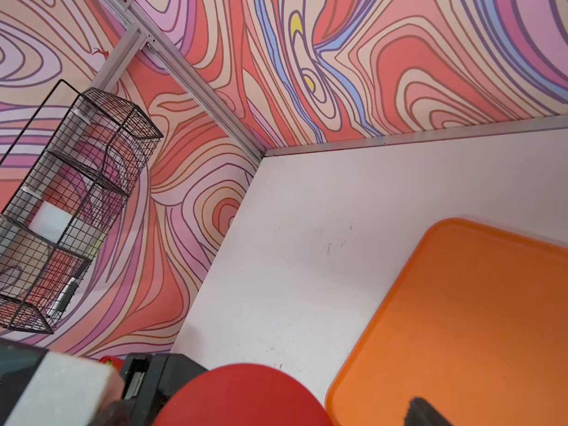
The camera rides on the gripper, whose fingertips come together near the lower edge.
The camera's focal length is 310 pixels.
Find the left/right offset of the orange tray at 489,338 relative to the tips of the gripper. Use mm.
245 to the right
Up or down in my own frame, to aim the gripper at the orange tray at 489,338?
down
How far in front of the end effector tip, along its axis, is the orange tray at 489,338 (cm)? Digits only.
20.5
